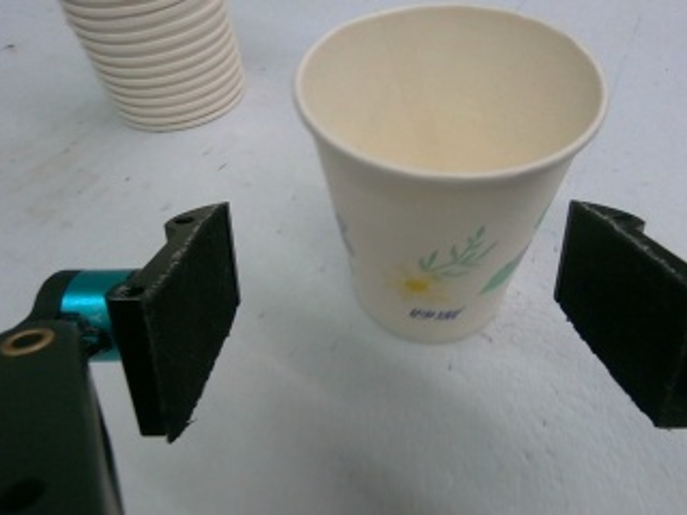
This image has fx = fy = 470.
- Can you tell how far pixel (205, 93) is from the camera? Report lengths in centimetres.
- 23.2 centimeters
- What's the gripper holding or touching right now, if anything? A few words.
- Nothing, the jaws are open
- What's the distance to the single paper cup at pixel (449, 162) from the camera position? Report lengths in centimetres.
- 15.6 centimeters
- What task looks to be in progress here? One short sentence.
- The gripper seems to be lining up to grasp a paper cup, perhaps to stack it.
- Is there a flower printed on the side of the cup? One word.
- Yes
